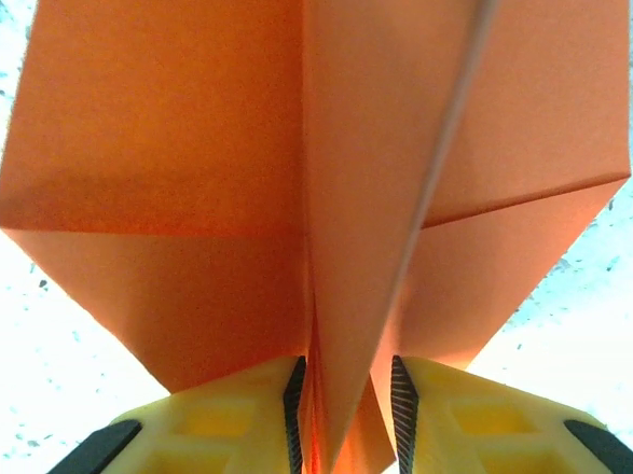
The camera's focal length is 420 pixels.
<question>How much should the hand move in the plane at right angles to the fingers to point right at the orange-red paper sheet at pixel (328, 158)?
(1) 0.4 centimetres to the left and 5.0 centimetres up (2) 0.4 centimetres to the left and 5.0 centimetres down</question>
<answer>1</answer>
